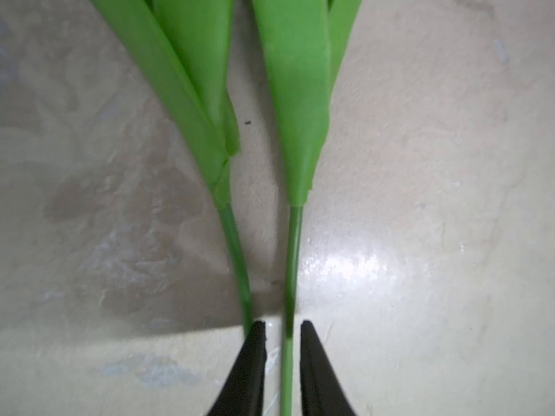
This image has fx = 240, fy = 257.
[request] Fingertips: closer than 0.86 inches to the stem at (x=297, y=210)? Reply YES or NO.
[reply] NO
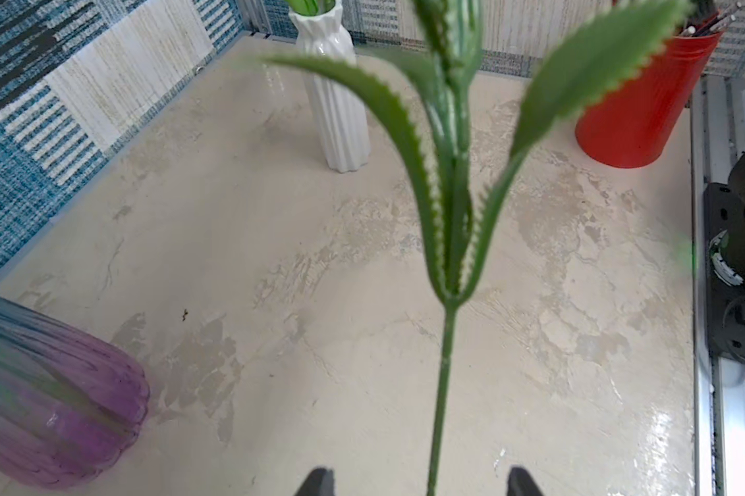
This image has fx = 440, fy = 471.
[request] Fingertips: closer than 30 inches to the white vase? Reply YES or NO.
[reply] YES
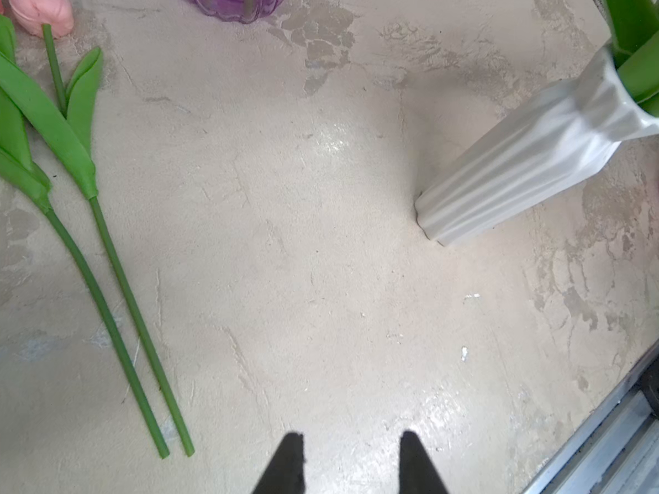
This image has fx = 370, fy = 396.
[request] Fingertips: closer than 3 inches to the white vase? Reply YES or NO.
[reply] NO
